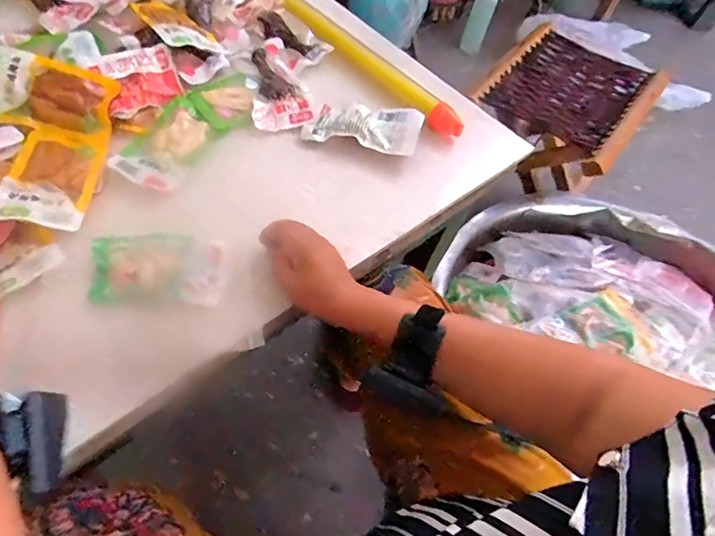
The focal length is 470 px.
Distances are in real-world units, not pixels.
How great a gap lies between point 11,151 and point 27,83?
8.3cm

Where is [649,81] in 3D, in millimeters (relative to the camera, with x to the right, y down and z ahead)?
(567, -365, 974)

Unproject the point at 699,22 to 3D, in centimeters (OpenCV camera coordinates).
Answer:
(110.3, -80.0, 163.4)

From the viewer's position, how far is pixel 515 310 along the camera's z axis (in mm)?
828

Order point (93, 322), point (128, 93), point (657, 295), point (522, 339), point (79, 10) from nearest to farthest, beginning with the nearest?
1. point (522, 339)
2. point (93, 322)
3. point (128, 93)
4. point (79, 10)
5. point (657, 295)

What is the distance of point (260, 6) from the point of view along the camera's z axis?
664 millimetres

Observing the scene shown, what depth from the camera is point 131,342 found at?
0.423 meters

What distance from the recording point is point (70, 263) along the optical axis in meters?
0.421

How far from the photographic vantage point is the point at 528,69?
0.943 meters

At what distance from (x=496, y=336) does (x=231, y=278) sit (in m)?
0.245

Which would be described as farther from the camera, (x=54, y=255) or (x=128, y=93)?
(x=128, y=93)

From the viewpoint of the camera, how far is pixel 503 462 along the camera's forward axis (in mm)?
438

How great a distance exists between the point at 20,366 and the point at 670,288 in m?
0.991

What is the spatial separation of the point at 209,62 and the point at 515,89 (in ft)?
1.951

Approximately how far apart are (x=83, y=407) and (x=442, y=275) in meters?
0.615

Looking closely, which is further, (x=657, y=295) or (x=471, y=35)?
(x=471, y=35)

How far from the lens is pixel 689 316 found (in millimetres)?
860

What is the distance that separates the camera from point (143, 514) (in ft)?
1.305

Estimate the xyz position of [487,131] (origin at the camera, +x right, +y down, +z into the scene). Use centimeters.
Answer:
(15.8, -16.8, 59.2)

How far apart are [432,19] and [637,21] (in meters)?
0.761

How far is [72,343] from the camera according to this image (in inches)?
16.10

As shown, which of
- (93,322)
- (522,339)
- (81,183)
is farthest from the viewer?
(81,183)
